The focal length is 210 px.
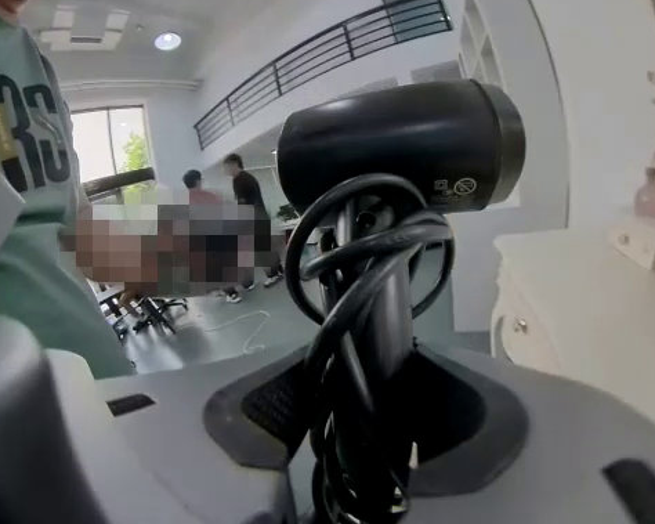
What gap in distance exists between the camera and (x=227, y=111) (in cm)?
423.5

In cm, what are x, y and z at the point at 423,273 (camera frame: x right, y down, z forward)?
(98.8, 12.8, 202.4)

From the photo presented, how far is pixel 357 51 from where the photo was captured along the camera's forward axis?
2408mm

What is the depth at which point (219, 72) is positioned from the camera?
12.766 ft

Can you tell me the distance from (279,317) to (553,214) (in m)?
2.215

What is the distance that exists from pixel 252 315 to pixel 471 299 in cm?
208.1

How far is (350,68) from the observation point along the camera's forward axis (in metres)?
2.553

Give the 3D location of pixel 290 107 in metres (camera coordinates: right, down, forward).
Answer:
(-0.788, -2.890, 3.382)

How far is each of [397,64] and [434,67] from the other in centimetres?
55.6

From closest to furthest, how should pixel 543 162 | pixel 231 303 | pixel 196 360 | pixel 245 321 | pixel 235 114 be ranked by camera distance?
pixel 543 162 → pixel 196 360 → pixel 245 321 → pixel 231 303 → pixel 235 114

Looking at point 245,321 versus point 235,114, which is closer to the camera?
point 245,321

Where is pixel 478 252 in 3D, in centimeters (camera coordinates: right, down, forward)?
(74.4, -3.6, 87.1)

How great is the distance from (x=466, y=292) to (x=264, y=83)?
5023mm

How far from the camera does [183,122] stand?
462.1 centimetres

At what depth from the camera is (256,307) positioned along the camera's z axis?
242.3 cm

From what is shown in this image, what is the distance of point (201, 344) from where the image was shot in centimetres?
201.1

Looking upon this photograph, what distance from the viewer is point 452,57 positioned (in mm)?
1742

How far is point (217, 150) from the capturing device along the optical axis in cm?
493.9

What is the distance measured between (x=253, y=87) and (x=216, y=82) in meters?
1.601

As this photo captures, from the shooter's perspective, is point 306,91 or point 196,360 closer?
point 196,360

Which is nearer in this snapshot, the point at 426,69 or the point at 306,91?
the point at 426,69

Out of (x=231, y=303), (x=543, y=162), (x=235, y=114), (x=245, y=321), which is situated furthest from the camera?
(x=235, y=114)

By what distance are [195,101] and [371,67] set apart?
5.382 m
